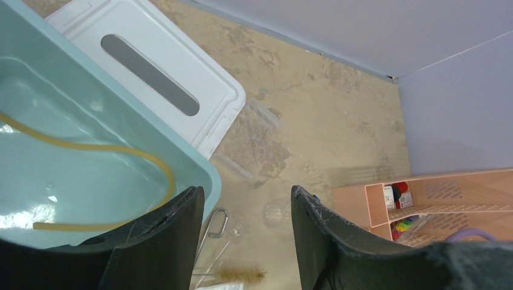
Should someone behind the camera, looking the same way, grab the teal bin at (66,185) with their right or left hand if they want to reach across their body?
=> right
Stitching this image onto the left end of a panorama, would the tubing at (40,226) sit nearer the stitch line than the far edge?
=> no
